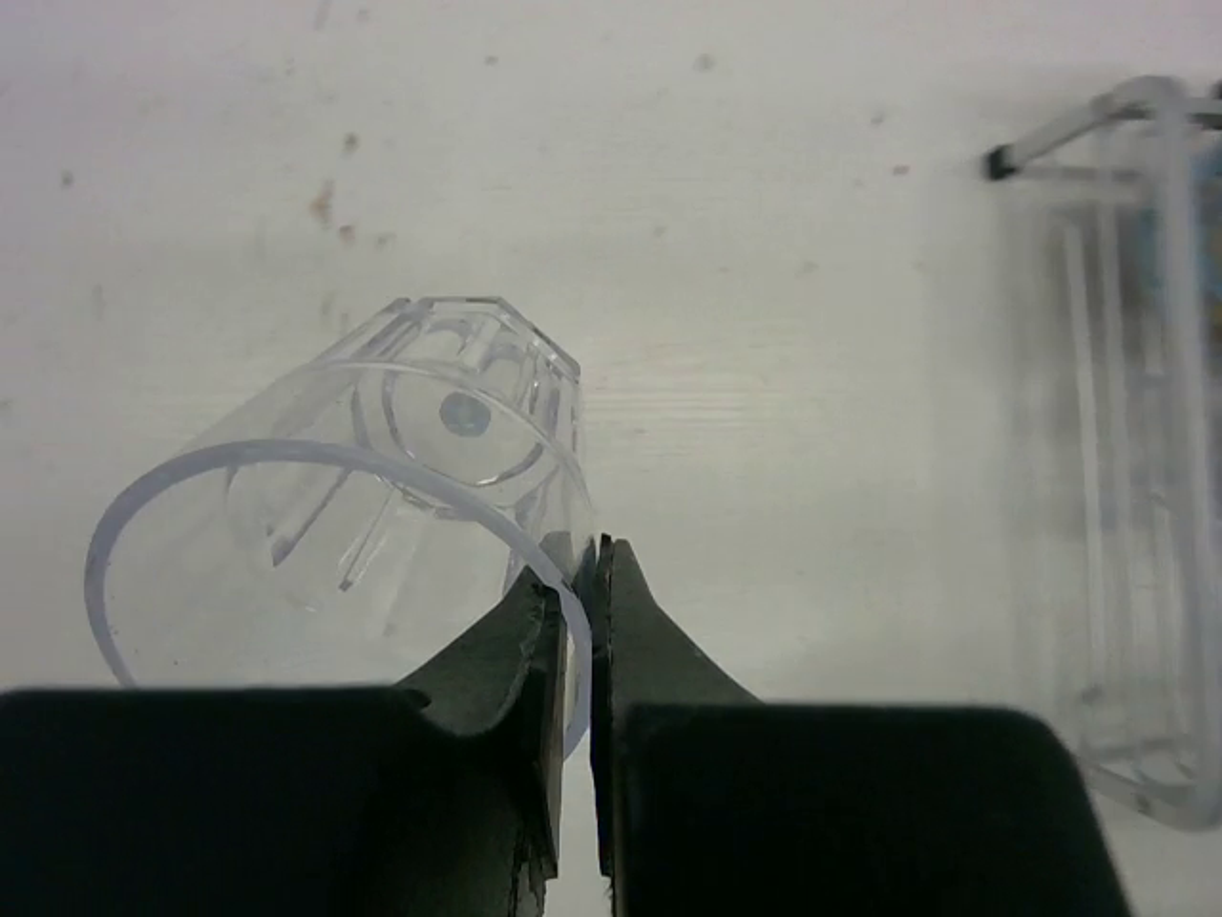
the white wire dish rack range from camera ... 390mm.
